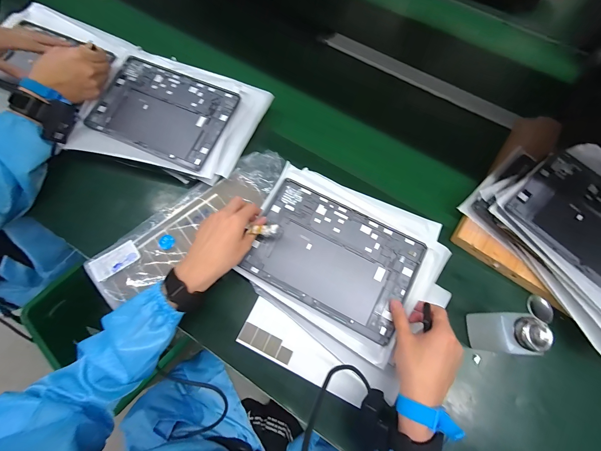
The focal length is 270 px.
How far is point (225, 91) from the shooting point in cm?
51.0

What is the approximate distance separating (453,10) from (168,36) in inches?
33.17

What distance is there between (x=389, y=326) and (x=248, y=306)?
220 millimetres

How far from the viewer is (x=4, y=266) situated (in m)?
0.606

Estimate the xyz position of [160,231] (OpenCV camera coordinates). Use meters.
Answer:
(-0.244, 0.011, 0.475)

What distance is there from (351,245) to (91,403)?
38.7 centimetres

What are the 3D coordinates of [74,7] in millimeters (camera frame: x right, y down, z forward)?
(-563, -544, 675)

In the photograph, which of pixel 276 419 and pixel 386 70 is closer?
pixel 276 419

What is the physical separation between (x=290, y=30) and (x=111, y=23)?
548 mm

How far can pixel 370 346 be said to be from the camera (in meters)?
0.388

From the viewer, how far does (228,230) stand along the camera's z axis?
375mm

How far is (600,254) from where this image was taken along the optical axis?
39.4cm

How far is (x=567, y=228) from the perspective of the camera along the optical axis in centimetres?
41.2

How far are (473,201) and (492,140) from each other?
12.43 inches

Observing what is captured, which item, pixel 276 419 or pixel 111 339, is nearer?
pixel 111 339

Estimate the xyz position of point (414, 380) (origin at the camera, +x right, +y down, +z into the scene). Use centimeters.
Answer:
(13.6, 18.5, 32.2)

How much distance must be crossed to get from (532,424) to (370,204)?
407 mm

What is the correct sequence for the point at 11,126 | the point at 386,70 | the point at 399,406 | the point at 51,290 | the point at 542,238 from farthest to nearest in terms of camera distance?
1. the point at 386,70
2. the point at 51,290
3. the point at 11,126
4. the point at 542,238
5. the point at 399,406

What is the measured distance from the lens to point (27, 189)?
47.3 centimetres

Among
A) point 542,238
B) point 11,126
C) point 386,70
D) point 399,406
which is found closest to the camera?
point 399,406

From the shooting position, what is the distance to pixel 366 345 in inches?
15.30

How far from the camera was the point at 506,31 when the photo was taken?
73.6cm

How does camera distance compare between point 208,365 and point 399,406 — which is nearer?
point 399,406
